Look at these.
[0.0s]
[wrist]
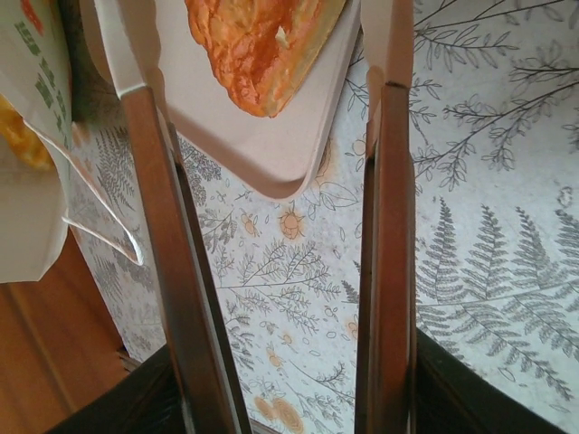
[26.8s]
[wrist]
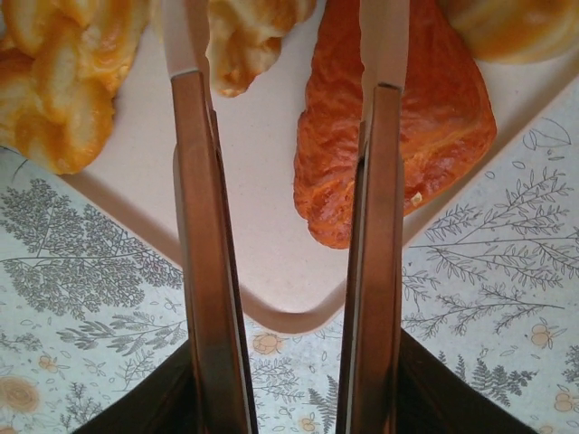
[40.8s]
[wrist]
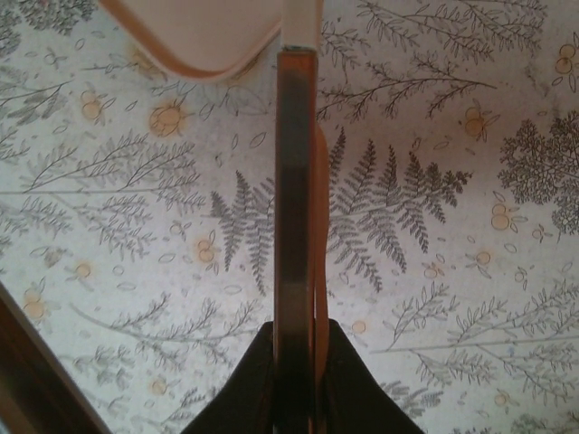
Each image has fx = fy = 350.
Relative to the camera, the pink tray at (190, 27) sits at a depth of 19.8 centimeters.
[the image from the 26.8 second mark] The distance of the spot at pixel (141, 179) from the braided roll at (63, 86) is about 6.3 centimeters.
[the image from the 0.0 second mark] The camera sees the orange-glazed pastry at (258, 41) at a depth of 15.4 centimeters.
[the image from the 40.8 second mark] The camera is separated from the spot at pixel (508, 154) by 20.9 centimeters.
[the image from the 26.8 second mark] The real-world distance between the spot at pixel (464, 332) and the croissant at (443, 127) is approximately 15.1 centimeters.
